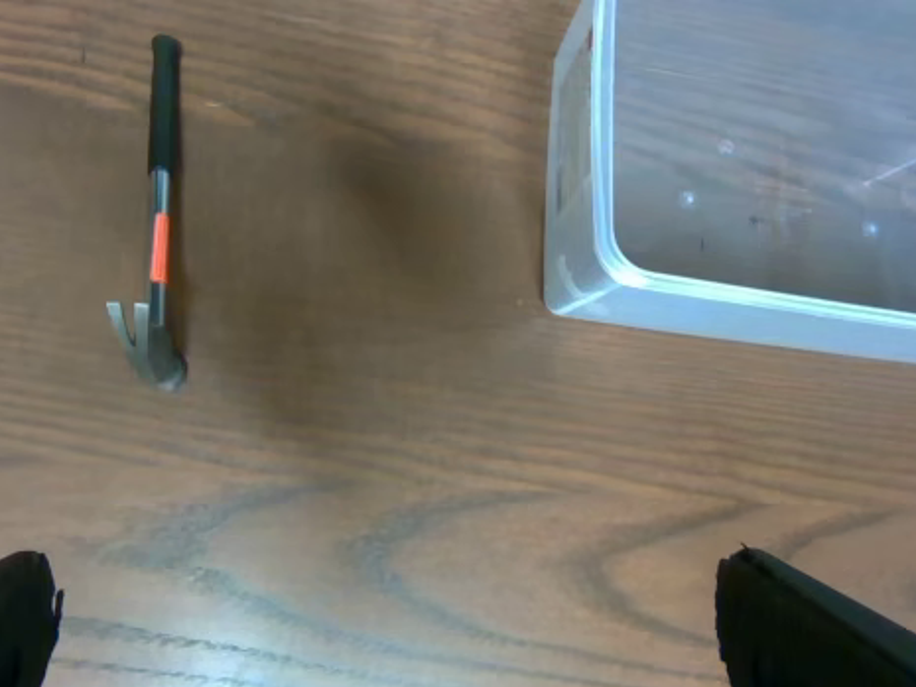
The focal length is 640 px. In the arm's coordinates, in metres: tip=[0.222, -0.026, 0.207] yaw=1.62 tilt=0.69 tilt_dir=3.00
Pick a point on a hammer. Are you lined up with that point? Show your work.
Hammer: at (154, 355)
Going straight down, the gripper lands at: (330, 522)
Error right in the picture ≈ -0.083 m
Error up in the picture ≈ 0.074 m
Picture right, in the arm's axes = (cos(yaw), sin(yaw)) = (cos(1.62), sin(1.62)) = (-0.049, 0.999)
Picture up, in the arm's axes = (-sin(yaw), cos(yaw)) = (-0.999, -0.049)
Move = error right × picture right + error up × picture up = -0.083 × (-0.049, 0.999) + 0.074 × (-0.999, -0.049) = (-0.070, -0.087) m
New position = tip + move = (0.222, -0.026) + (-0.070, -0.087) = (0.152, -0.113) m
Length of the move = √((-0.070)² + (-0.087)²) = 0.112 m
Lined up (within 0.02 m)? 0.112 ≥ 0.02, so no
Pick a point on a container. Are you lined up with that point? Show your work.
Container: at (788, 174)
Going straight down, the gripper lands at: (330, 522)
Error right in the picture ≈ 0.267 m
Error up in the picture ≈ 0.205 m
Picture right, in the arm's axes = (cos(yaw), sin(yaw)) = (cos(1.62), sin(1.62)) = (-0.049, 0.999)
Picture up, in the arm's axes = (-sin(yaw), cos(yaw)) = (-0.999, -0.049)
Move = error right × picture right + error up × picture up = 0.267 × (-0.049, 0.999) + 0.205 × (-0.999, -0.049) = (-0.218, 0.257) m
New position = tip + move = (0.222, -0.026) + (-0.218, 0.257) = (0.004, 0.231) m
Length of the move = √((-0.218)² + 0.257²) = 0.337 m
Lined up (within 0.02 m)? 0.337 ≥ 0.02, so no
